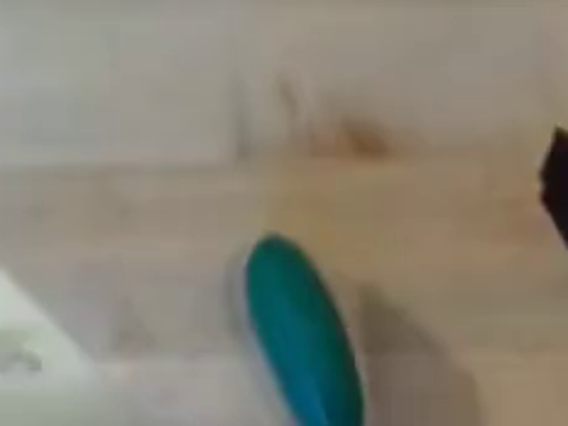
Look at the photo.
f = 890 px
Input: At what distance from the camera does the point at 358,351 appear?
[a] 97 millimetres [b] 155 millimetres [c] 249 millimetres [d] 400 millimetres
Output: [d] 400 millimetres
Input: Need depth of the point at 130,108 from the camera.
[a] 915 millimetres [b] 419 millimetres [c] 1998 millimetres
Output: [b] 419 millimetres
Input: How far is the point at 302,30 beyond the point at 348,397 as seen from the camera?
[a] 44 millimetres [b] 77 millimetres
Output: [b] 77 millimetres
